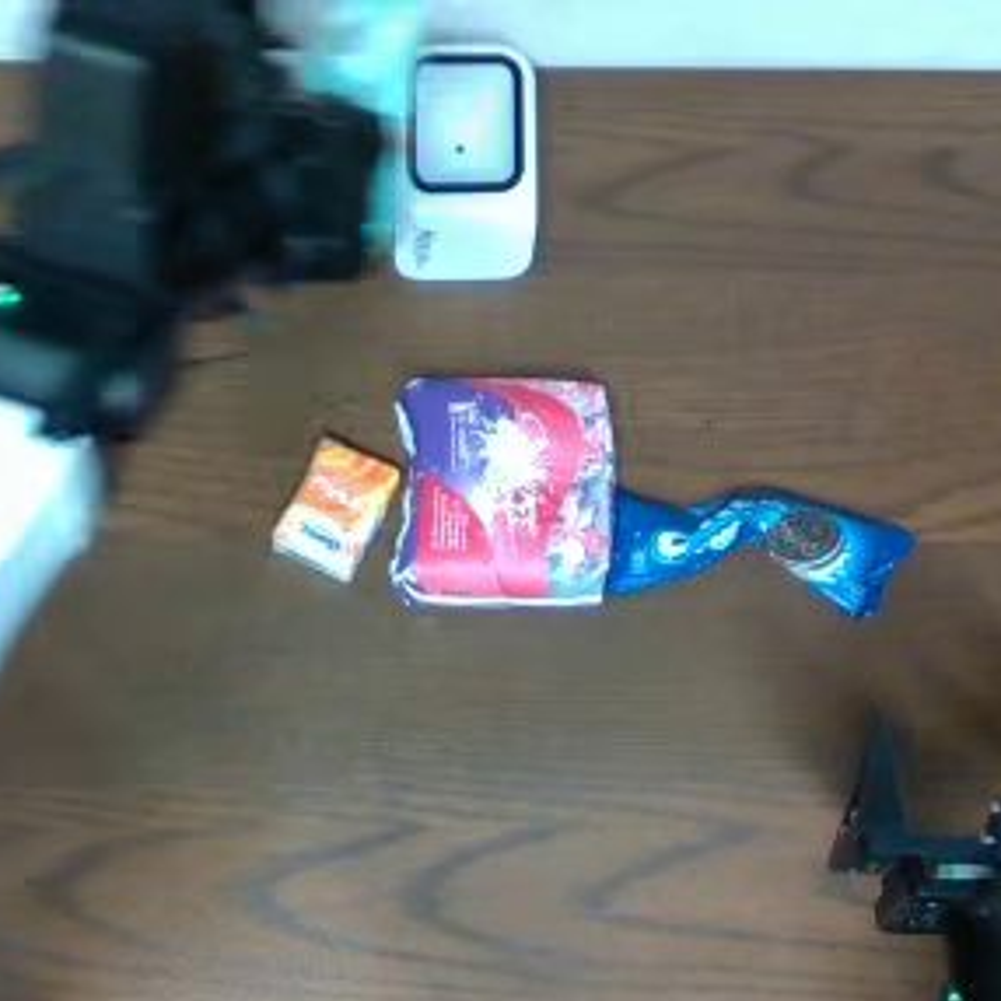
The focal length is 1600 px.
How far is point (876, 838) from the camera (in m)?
0.704
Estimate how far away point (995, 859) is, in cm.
69.8
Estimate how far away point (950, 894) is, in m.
0.697
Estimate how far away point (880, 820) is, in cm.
70.8
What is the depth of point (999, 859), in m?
0.698
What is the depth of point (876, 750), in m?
0.740
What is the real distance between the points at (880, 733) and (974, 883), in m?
0.085
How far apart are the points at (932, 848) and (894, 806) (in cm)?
2.5
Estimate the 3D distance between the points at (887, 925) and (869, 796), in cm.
6.9
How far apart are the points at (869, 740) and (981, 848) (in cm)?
7.8
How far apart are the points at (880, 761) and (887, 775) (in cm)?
0.9
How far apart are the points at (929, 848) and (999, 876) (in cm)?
3.1
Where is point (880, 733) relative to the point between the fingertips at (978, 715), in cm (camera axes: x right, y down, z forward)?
-5.3, 0.7, -1.7
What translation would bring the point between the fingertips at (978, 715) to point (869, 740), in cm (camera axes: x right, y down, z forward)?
-5.4, 1.1, -0.8
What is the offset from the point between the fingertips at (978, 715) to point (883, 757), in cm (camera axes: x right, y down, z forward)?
-5.5, 1.8, -2.9
